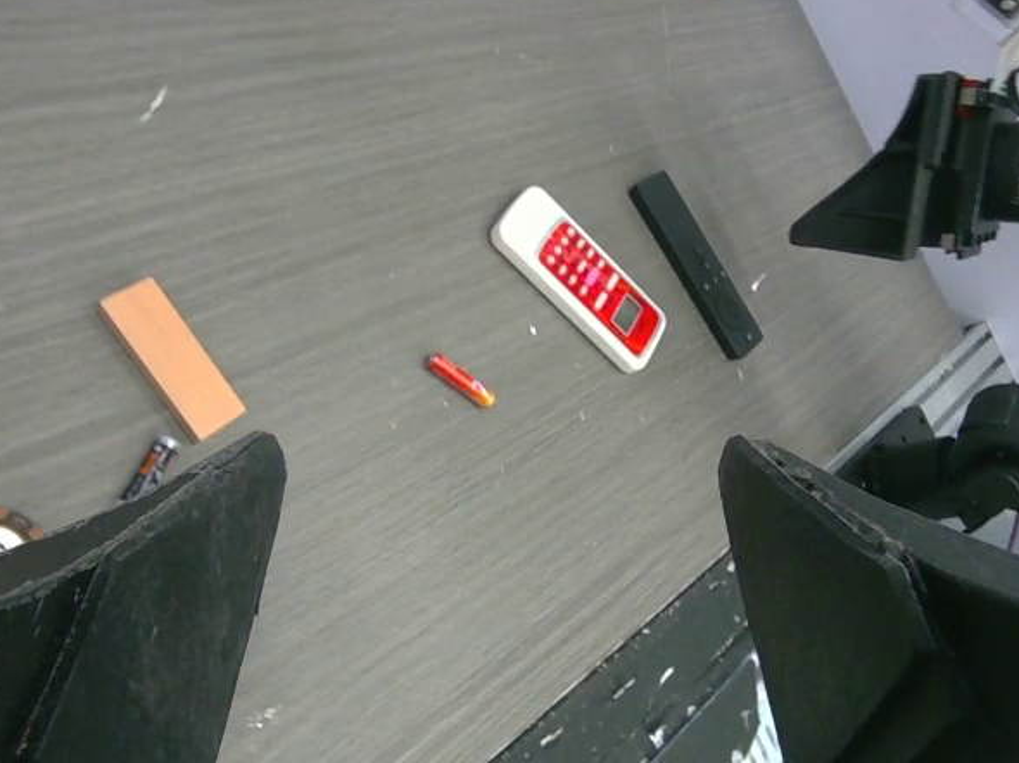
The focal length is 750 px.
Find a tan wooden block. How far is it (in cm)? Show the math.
Pixel: (171, 358)
Edge pixels: (121, 288), (221, 429)
Span in the image = √((221 - 121)² + (429 - 288)²) = 173 px
Actual span ≈ 7.7 cm
Distance = focal length × actual span / span in the image = 750 × 7.7 / 173 = 33.4 cm
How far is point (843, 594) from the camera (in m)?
0.093
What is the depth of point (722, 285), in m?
0.563
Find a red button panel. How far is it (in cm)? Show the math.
Pixel: (582, 278)
Edge pixels: (551, 237), (650, 336)
Span in the image = √((650 - 551)² + (336 - 237)²) = 140 px
Actual span ≈ 9.4 cm
Distance = focal length × actual span / span in the image = 750 × 9.4 / 140 = 50.4 cm
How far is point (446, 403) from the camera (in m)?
0.419
